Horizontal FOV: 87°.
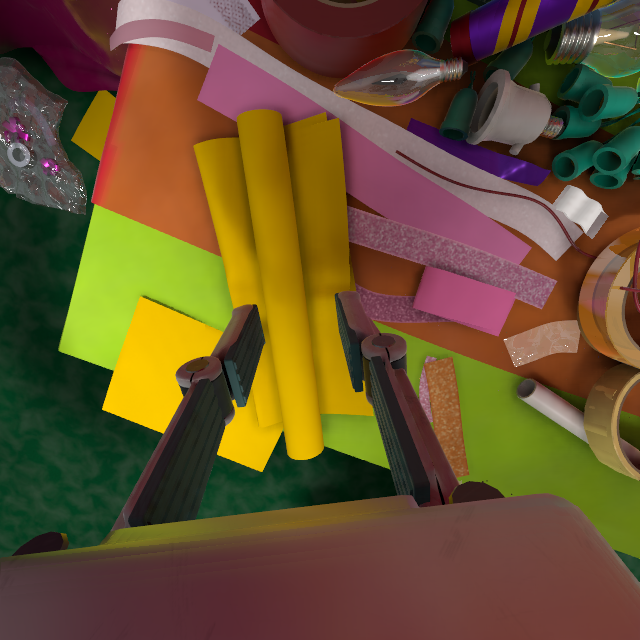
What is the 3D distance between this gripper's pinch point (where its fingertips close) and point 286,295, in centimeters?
6.2

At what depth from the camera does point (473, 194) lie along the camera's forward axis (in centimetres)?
24.3

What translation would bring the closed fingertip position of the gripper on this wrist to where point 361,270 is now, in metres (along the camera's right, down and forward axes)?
(0.043, -0.044, 0.083)

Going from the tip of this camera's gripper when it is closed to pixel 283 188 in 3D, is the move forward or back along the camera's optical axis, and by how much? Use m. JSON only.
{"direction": "forward", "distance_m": 0.045}

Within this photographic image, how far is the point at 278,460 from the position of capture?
78.0 centimetres

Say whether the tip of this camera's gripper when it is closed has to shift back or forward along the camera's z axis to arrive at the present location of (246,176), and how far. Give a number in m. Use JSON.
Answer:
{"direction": "forward", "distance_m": 0.046}

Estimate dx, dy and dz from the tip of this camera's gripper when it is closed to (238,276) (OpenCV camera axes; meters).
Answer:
(-0.048, -0.038, 0.073)

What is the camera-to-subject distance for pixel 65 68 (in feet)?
1.996

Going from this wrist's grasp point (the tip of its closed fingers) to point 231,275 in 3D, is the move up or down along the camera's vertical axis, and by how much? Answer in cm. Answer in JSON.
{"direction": "up", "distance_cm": 3.9}

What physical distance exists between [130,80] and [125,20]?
3.5 centimetres

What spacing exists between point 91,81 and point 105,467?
0.801 meters

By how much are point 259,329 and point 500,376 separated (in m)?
0.205

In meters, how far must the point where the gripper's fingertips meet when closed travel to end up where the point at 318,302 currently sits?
0.076

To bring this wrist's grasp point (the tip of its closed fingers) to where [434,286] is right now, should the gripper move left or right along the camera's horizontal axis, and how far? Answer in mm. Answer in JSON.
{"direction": "right", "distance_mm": 94}

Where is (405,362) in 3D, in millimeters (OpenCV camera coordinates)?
(32, 16, 126)

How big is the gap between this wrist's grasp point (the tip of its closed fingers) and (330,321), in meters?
0.082

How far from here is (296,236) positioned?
230 mm

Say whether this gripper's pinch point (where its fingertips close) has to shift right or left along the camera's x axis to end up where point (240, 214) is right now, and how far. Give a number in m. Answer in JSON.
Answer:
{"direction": "left", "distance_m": 0.044}

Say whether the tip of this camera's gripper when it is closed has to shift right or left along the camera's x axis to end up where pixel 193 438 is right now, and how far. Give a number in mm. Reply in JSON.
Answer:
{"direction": "left", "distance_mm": 27}

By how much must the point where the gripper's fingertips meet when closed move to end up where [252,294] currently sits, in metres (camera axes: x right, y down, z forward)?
(-0.039, -0.026, 0.077)
